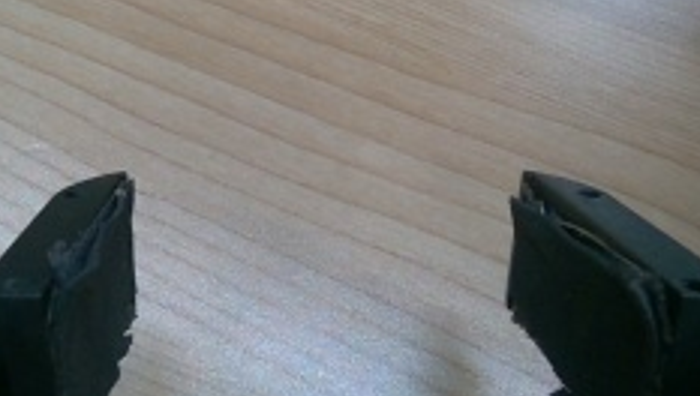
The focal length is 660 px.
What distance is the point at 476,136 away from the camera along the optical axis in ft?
0.497

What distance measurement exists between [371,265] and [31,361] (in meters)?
0.079

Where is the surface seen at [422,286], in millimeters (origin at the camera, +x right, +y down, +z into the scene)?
(14, 17, 132)

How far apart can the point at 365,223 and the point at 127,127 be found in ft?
0.188

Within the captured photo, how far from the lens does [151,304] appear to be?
4.83 inches

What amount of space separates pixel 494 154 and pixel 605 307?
2.93 inches

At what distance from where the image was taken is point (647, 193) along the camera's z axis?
149 mm

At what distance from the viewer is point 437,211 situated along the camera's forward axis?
5.53 inches

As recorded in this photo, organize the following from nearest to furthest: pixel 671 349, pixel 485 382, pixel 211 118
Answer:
pixel 671 349, pixel 485 382, pixel 211 118

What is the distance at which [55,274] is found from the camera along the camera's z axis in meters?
0.065

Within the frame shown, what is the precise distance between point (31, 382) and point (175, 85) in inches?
3.89

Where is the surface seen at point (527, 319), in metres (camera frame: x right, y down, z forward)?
(0.025, 0.018, 0.099)

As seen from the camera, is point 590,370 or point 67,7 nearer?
point 590,370

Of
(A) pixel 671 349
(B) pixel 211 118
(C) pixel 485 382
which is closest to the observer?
(A) pixel 671 349

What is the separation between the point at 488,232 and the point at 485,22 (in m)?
0.060

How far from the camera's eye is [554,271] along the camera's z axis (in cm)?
8.9

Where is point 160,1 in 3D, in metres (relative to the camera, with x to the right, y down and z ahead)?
(-0.049, -0.051, 0.163)

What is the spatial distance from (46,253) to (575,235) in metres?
0.063

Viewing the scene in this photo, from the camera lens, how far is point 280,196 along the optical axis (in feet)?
0.453

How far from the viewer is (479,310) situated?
0.428 feet

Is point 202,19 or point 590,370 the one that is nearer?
point 590,370

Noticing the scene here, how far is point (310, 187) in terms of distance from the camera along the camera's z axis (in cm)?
14.0

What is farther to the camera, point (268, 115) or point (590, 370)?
point (268, 115)
